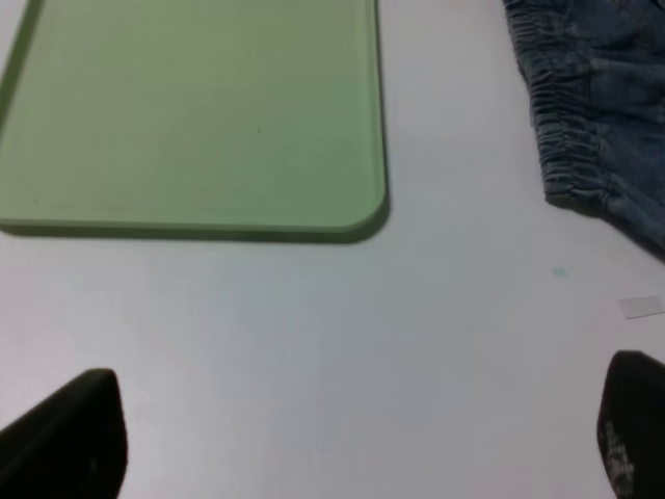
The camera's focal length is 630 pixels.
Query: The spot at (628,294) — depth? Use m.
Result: 0.357 meters
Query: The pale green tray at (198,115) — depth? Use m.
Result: 0.379 meters
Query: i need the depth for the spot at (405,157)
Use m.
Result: 0.390 meters
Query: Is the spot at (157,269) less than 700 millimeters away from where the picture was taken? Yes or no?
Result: yes
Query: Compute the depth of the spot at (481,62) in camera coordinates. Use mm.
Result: 438 millimeters
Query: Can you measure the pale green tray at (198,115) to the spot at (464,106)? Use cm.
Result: 17.2 centimeters
